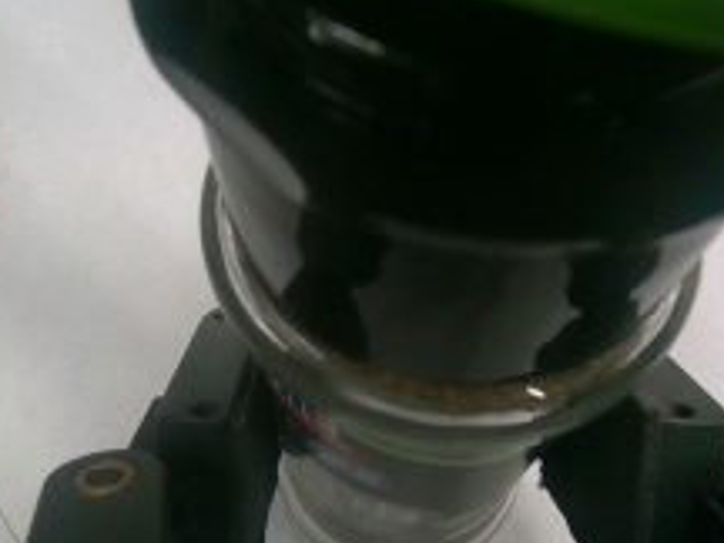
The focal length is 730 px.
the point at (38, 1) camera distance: 19 cm
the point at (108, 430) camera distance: 13 cm
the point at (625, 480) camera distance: 7 cm
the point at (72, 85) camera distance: 17 cm
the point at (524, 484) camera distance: 13 cm
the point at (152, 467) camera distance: 6 cm
